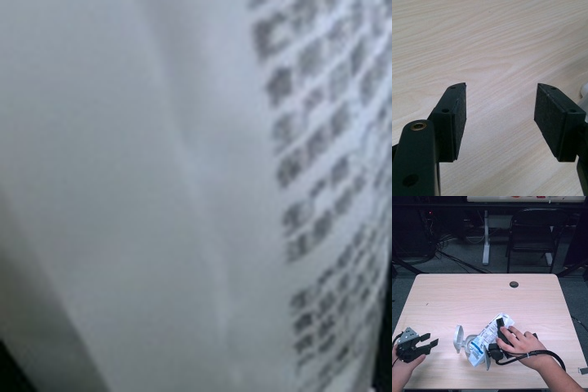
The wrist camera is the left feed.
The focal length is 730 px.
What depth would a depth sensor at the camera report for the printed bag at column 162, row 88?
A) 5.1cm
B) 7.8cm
A
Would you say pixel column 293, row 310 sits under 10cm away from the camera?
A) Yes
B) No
A
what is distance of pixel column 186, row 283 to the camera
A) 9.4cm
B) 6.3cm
B
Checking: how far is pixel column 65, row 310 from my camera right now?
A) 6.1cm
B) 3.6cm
A
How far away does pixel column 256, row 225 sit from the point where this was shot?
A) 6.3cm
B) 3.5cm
A
